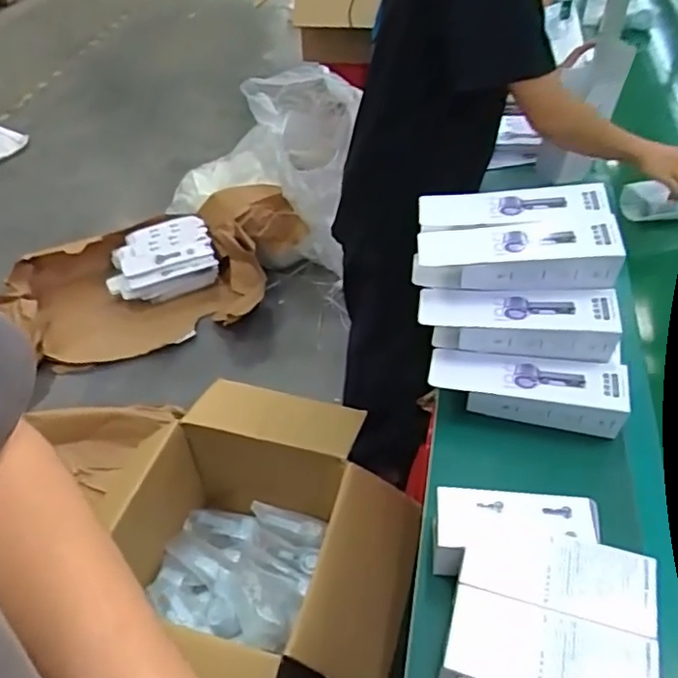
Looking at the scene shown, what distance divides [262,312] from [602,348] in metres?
1.454

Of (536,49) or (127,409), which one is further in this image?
(127,409)

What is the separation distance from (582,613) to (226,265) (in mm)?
1909

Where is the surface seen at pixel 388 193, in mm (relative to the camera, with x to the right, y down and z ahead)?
(95, -278, 1180)

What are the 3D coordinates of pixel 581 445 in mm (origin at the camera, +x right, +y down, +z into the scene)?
(319, 140, 811)

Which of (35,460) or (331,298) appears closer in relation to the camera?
(35,460)

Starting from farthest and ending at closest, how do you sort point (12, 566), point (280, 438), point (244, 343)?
point (244, 343) → point (280, 438) → point (12, 566)

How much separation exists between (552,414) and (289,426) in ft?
2.237

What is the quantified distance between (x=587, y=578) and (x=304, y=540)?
3.226ft

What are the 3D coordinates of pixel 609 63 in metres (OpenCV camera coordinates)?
(0.486, -0.494, 1.105)

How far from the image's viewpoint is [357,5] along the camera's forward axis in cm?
232.0

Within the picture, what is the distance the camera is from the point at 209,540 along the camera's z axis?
4.910 ft

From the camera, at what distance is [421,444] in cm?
160.1

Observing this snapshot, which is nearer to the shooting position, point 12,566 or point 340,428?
point 12,566

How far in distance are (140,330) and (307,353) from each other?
0.613 m

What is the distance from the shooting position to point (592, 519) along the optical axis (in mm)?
659

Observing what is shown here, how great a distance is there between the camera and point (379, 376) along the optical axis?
1.421m

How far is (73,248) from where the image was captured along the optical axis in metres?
2.260

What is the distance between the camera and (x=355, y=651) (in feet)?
3.592

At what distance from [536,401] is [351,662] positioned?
2.008 feet

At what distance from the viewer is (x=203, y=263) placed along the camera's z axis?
2.226 meters

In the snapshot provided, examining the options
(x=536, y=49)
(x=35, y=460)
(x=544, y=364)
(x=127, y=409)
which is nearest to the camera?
(x=35, y=460)

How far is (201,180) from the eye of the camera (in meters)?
2.545
